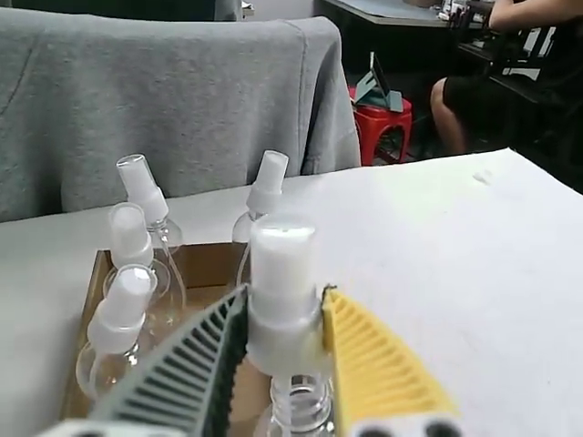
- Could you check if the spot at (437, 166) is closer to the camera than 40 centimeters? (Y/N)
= N.
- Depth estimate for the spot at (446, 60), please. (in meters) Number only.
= 2.099
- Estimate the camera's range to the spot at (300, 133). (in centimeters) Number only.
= 50.6
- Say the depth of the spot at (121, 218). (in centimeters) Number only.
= 21.2
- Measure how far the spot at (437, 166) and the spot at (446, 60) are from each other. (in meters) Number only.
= 1.733
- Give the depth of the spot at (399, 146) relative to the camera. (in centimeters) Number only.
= 186.7
